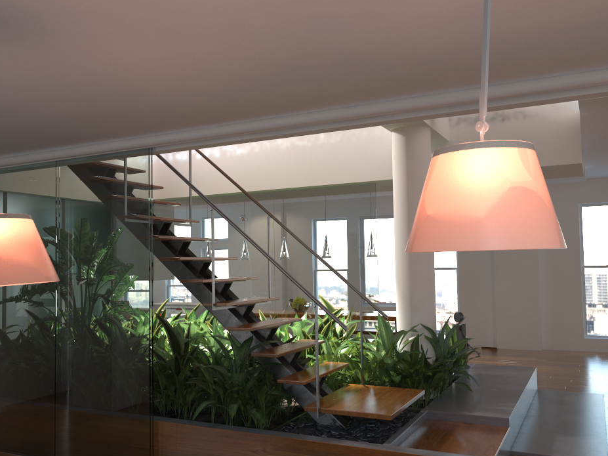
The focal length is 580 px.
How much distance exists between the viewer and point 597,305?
9.14m

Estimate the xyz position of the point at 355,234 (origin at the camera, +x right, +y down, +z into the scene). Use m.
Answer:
(0.54, 0.07, 6.02)

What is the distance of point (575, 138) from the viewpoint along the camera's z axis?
16.4 feet

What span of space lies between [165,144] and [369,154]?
2478mm

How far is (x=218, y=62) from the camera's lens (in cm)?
259

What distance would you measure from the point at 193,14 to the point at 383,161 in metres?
3.85

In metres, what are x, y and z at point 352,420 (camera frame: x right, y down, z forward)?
(0.34, 1.33, 4.02)

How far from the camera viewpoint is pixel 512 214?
119 centimetres

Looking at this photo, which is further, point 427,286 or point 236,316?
point 427,286

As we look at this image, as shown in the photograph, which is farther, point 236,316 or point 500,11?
point 236,316

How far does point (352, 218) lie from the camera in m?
6.04

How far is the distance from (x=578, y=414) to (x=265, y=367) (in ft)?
8.85

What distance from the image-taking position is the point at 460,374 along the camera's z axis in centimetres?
551

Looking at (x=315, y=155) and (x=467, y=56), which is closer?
(x=467, y=56)

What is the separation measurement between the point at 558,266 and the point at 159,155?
7293 millimetres

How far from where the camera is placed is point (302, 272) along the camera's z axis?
247 inches

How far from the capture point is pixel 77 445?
168 inches

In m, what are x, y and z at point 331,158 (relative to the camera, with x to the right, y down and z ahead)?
(0.28, -0.72, 6.02)

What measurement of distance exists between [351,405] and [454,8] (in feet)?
8.34

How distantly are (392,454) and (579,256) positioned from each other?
23.4 feet

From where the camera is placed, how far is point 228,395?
3.95 metres

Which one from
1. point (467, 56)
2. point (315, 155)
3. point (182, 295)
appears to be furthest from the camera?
point (182, 295)

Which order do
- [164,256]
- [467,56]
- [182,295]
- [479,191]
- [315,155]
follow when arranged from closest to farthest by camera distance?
1. [479,191]
2. [467,56]
3. [164,256]
4. [315,155]
5. [182,295]
